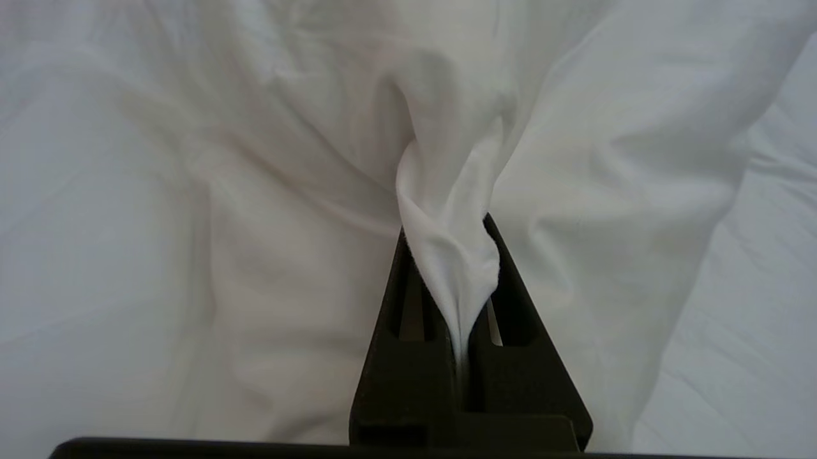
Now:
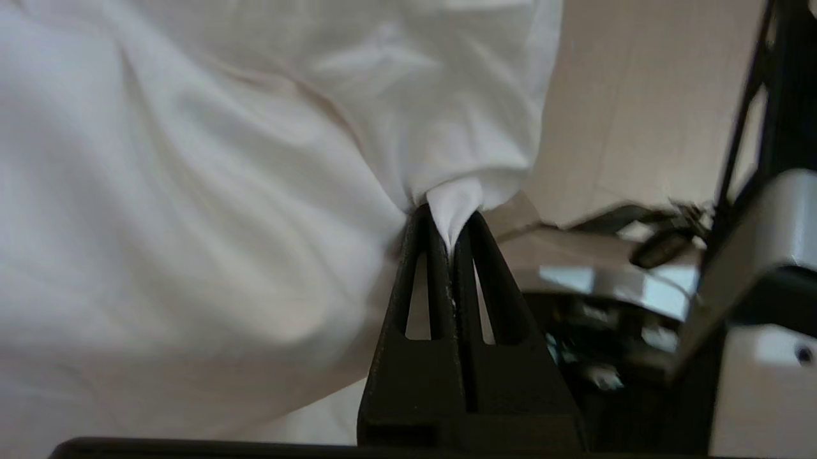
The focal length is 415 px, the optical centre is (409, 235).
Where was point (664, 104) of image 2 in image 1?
out of view
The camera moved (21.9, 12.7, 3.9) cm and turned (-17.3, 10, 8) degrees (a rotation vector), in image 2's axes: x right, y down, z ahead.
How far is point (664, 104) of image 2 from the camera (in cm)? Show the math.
Same point in image 1: out of view, so can't triangulate
Depth ≈ 85.2 cm
